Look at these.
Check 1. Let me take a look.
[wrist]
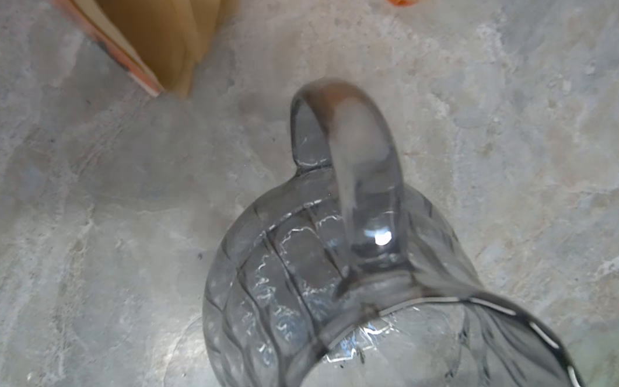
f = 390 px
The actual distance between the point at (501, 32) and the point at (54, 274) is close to 9.5 inches.
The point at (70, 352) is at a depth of 6.7 inches.
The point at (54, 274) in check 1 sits 6.5 inches from the camera.
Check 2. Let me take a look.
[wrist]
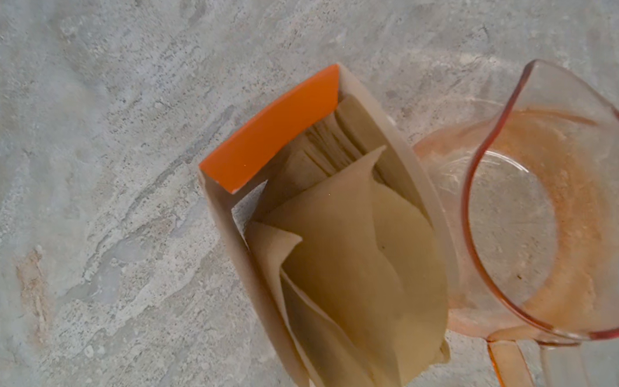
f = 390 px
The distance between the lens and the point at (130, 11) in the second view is 9.8 inches.
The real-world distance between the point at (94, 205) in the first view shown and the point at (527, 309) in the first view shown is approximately 9.2 inches.
